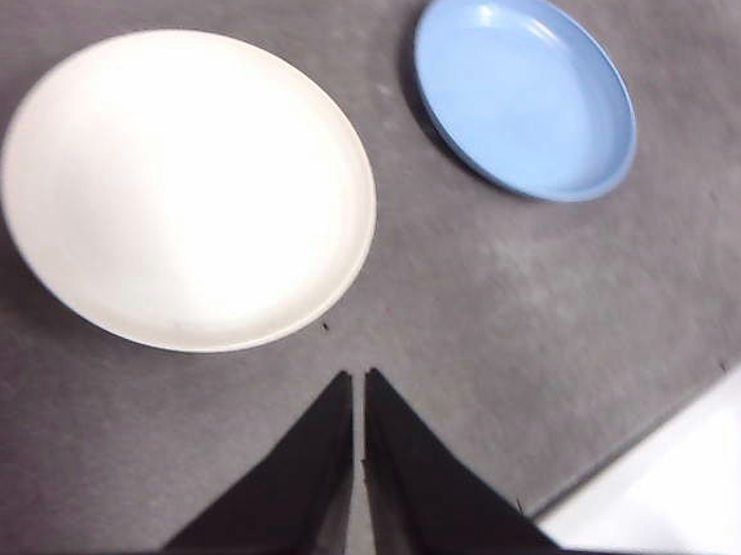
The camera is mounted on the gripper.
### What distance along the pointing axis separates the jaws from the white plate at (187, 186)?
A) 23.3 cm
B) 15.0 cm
A

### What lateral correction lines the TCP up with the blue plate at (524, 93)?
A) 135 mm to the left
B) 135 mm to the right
B

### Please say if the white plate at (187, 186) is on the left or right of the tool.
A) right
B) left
B

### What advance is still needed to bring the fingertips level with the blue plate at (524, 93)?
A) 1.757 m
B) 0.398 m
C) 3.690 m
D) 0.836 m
B

